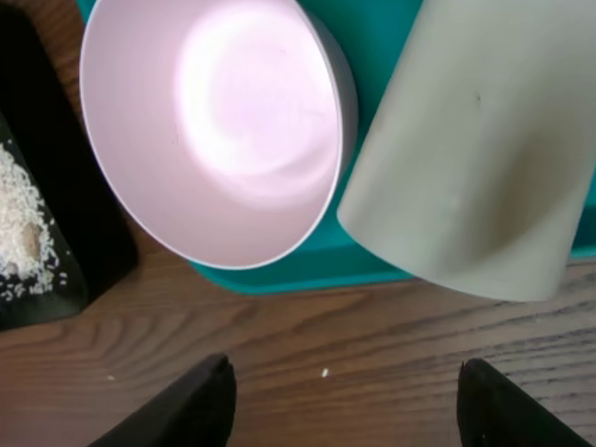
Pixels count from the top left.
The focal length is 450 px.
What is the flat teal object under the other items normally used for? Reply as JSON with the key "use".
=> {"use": "holding or carrying items"}
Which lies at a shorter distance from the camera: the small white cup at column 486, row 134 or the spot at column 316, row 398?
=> small white cup at column 486, row 134
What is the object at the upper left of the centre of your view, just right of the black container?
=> It is a pale pink, round, open cup or bowl.
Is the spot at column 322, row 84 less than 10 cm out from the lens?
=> no
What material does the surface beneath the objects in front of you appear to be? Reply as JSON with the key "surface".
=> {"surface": "wood"}
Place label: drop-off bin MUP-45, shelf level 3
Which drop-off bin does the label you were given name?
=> Bin MUP-45
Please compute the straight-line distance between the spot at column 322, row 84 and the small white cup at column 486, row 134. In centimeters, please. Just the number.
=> 9
